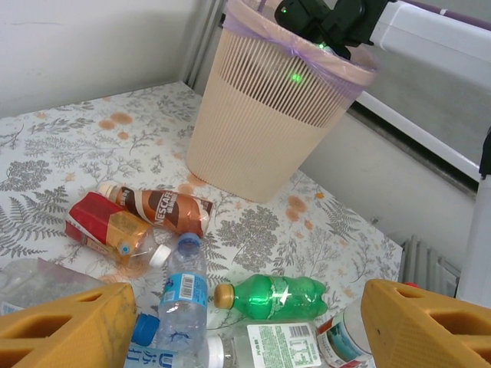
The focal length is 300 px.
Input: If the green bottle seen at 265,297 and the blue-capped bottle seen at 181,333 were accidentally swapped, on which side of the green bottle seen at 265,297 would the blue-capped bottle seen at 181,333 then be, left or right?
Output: Right.
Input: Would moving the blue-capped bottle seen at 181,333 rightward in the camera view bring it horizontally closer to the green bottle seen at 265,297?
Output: Yes.
